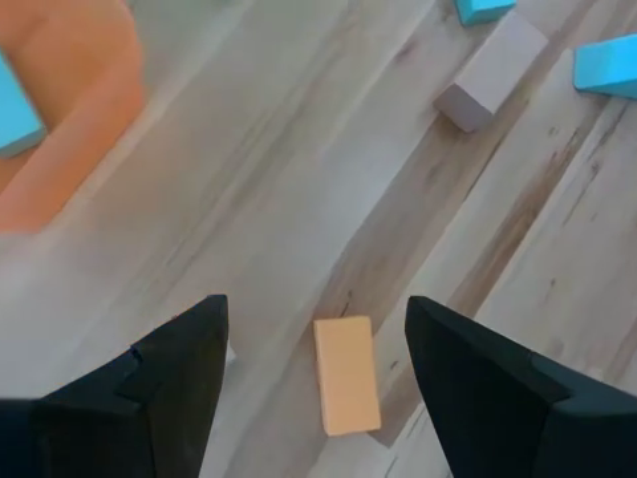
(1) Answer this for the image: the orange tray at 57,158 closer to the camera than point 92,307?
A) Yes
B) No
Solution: A) Yes
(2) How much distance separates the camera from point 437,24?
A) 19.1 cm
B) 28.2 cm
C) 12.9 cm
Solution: B) 28.2 cm
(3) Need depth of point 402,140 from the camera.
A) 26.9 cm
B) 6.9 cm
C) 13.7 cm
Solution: A) 26.9 cm
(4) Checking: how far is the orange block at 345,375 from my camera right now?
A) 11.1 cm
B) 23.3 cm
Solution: B) 23.3 cm
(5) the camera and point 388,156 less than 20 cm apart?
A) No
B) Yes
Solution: A) No
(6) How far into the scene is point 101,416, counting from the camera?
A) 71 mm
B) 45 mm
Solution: B) 45 mm
